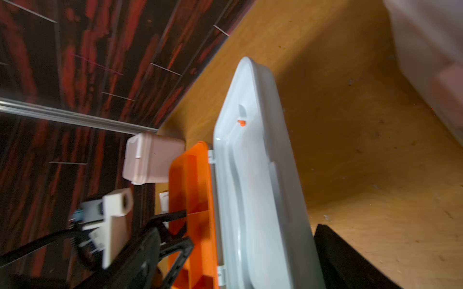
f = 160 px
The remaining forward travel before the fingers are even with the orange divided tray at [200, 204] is 15 centimetres.
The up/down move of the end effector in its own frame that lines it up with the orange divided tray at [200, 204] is 14 centimetres down.
